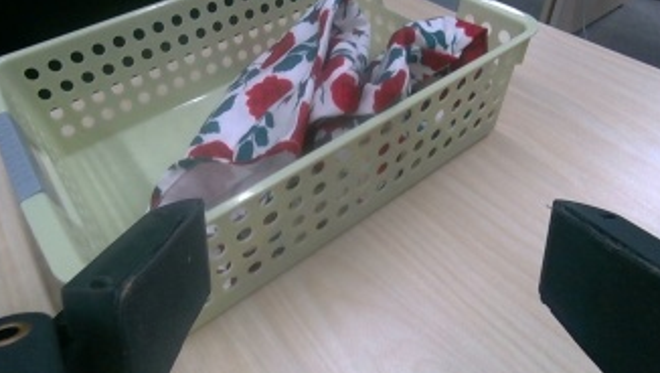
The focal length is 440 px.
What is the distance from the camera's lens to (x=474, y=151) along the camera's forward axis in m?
0.32

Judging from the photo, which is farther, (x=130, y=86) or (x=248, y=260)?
(x=130, y=86)

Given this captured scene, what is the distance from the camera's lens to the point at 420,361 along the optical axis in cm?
21.6

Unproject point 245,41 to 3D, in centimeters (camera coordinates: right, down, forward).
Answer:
(-7.2, -12.3, 37.7)

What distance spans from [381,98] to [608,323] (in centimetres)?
16.1

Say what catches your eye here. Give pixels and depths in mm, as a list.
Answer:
- basket [389, 153]: 250 mm

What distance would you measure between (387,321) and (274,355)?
0.202ft

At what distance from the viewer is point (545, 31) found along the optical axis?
0.43 m

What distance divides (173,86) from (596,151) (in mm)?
324

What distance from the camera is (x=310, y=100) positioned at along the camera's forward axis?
8.62 inches

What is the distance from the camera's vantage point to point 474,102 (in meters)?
0.28

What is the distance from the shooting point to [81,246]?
0.622 feet

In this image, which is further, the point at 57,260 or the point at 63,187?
the point at 63,187

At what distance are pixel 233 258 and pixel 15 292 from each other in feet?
0.49

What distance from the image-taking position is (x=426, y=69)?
0.29m

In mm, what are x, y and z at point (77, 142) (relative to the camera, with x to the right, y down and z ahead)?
(-190, -33, 333)

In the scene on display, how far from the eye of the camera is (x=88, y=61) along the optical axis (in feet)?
1.01

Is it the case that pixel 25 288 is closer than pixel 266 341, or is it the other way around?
pixel 266 341
